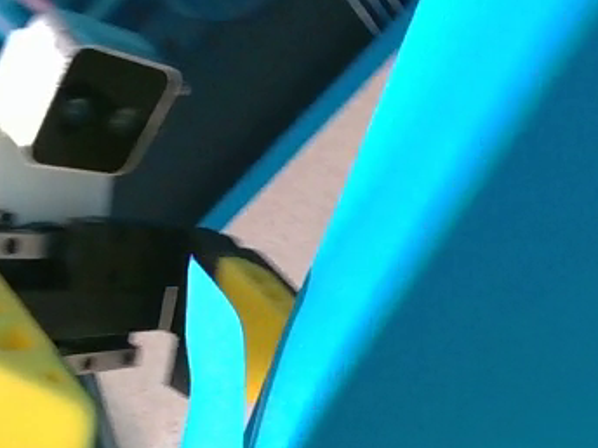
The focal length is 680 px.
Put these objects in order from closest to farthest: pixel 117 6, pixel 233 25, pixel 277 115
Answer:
pixel 117 6, pixel 233 25, pixel 277 115

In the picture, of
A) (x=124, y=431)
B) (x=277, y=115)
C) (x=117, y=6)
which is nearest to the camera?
(x=124, y=431)

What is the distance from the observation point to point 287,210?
26.80 inches

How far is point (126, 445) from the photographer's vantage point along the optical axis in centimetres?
58.9

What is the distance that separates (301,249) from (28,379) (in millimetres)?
486

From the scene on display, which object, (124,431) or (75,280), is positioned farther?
(124,431)

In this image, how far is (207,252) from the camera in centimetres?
25.3

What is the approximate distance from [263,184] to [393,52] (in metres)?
0.202

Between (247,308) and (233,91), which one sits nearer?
(247,308)

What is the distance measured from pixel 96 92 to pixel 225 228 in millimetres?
551

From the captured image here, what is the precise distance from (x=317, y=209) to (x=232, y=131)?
193mm

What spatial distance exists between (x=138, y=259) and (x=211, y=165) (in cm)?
55.5

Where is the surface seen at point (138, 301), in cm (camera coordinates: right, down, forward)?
(-6.0, 2.9, 25.0)

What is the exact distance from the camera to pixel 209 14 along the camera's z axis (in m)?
0.737

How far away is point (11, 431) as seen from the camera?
140 mm

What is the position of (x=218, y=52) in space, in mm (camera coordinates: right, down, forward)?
(-90, -186, 754)

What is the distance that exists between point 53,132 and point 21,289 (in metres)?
0.055

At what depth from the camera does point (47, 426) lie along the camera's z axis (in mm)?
141

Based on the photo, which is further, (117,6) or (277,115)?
(277,115)

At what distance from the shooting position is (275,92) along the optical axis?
0.796m

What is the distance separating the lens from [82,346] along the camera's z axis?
243mm

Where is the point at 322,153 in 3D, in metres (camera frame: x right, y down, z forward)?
(0.022, -0.071, 0.709)

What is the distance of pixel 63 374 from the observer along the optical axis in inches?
5.80
